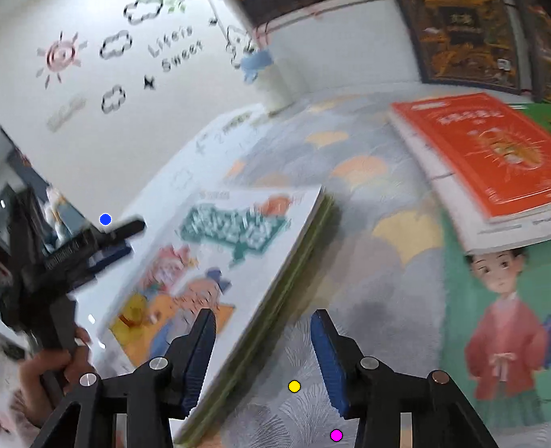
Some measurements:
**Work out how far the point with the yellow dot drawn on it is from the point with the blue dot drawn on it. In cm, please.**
147.2 centimeters

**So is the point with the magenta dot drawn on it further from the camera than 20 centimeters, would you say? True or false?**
False

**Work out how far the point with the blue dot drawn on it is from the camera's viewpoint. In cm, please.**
119.3 centimeters

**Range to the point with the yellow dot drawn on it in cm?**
12.1 centimeters

